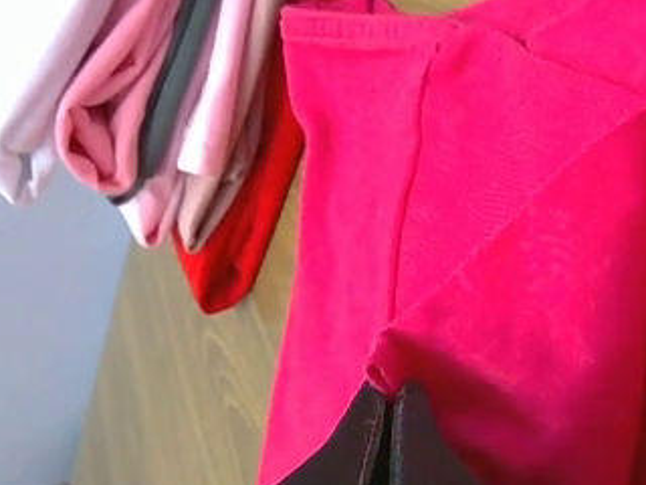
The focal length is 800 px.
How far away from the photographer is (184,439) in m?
0.442

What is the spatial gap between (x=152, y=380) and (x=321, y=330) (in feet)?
0.943

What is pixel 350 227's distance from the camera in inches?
10.51

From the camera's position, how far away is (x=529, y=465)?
134 millimetres

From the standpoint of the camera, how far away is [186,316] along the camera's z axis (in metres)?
0.478

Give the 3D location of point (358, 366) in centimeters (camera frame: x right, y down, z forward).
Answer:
(1.1, 3.9, 24.9)

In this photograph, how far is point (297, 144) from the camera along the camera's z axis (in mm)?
345

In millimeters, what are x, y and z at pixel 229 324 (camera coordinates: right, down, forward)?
(-46, 41, 403)

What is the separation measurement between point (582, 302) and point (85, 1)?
25.4cm

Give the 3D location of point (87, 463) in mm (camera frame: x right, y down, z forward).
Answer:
(-202, 192, 703)

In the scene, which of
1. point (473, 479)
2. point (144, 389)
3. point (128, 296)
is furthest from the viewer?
point (128, 296)

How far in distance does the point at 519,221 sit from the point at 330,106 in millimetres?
151

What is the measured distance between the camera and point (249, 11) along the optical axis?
32.8 cm

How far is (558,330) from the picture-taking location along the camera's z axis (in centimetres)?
13.6

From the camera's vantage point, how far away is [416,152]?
0.748 ft

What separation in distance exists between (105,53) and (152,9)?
0.085 feet

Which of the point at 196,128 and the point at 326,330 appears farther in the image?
the point at 196,128

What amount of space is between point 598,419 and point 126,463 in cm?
48.5

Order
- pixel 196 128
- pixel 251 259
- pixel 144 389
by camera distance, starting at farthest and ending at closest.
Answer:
pixel 144 389 → pixel 251 259 → pixel 196 128

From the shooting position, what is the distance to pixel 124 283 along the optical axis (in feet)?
2.207

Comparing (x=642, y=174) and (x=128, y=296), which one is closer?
(x=642, y=174)

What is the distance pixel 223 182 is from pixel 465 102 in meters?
0.175

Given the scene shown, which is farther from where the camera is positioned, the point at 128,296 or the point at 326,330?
the point at 128,296
